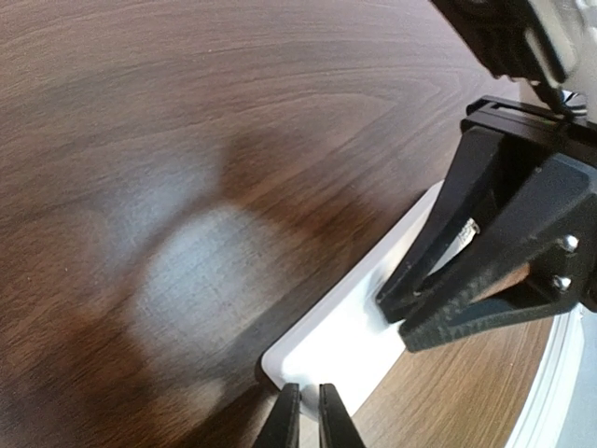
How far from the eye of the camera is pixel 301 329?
107 mm

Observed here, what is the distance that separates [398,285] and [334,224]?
0.153ft

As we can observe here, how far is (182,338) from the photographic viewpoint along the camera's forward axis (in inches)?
3.84

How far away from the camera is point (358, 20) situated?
20.5 centimetres

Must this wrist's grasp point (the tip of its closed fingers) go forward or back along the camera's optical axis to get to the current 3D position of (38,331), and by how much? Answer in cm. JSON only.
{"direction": "back", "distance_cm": 2.0}

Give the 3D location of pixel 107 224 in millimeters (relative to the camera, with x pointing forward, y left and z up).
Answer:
(94, 68, 3)

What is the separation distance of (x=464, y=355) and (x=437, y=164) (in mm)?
126

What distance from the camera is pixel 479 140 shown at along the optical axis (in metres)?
0.10

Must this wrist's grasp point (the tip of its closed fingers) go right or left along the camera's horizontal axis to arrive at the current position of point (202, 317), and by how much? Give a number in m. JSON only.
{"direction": "left", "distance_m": 0.037}

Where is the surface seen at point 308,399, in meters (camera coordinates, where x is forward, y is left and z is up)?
(0.091, -0.001, -0.053)

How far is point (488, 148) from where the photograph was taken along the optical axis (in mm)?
98

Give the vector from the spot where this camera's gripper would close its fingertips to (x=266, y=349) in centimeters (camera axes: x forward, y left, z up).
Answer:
(1.8, 1.6, 1.0)

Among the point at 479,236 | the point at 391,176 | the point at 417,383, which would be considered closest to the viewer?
the point at 479,236

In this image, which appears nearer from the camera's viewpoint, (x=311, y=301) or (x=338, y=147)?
(x=311, y=301)

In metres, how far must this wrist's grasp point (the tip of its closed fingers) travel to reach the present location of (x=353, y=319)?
0.03

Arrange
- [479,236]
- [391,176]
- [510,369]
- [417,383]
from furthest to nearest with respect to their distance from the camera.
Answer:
[510,369] > [391,176] > [417,383] > [479,236]

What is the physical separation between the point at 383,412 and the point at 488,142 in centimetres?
12.6

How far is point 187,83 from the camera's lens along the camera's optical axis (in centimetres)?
12.1

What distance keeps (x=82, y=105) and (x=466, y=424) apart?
10.41 inches

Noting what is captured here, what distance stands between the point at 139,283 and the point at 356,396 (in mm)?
84

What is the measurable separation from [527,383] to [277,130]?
0.929 ft

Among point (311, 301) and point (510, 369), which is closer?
point (311, 301)

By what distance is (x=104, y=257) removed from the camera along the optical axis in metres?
0.09

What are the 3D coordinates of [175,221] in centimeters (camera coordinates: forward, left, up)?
(10.6, 4.7, 0.4)

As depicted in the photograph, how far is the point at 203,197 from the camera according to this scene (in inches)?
4.49

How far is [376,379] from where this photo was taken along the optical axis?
0.344 ft
